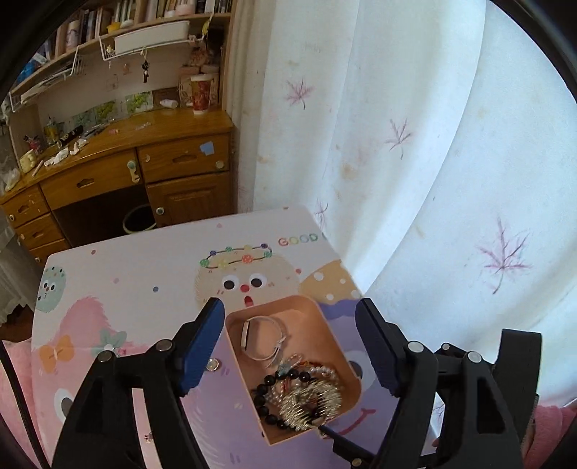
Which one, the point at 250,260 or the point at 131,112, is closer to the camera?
the point at 250,260

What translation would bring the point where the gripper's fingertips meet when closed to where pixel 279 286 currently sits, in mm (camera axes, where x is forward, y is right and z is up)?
(231, -13, -33)

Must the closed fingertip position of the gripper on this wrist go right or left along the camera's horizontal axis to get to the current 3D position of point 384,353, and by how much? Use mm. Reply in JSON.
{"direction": "right", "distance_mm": 41}

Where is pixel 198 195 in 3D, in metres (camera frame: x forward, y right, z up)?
(0.807, -0.349, 0.193)

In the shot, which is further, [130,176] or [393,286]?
[130,176]

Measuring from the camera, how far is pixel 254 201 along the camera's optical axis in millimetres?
546

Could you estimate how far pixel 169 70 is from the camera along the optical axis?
73.5 centimetres

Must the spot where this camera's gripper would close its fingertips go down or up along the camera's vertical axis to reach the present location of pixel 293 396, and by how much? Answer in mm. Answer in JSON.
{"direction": "down", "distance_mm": 151}

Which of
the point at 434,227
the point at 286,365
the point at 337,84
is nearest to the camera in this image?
the point at 434,227

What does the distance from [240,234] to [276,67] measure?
1.100 feet

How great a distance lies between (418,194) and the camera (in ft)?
0.927

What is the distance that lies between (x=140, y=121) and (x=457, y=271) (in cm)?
110.0

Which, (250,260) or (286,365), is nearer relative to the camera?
(286,365)

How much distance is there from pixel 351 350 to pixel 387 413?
0.402 feet

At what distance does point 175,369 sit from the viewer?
6.5 cm

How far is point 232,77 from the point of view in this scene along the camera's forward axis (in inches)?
24.76

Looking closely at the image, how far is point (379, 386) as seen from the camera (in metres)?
0.262

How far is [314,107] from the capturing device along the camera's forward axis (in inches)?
14.87

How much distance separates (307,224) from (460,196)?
1.117 ft

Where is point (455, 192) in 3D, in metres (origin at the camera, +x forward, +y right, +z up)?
(0.160, 0.157, 0.049)

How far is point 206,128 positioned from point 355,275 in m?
0.643

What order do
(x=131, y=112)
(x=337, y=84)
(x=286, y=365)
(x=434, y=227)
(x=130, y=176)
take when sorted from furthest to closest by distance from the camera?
(x=131, y=112) > (x=130, y=176) > (x=337, y=84) > (x=286, y=365) > (x=434, y=227)

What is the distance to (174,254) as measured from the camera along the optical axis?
0.371 meters

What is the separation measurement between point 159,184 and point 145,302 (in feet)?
1.861

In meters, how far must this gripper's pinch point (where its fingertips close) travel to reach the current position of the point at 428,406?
0.098

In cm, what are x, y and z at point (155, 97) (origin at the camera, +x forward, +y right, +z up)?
(81.5, -68.7, 76.5)

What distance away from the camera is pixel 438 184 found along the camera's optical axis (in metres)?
0.176
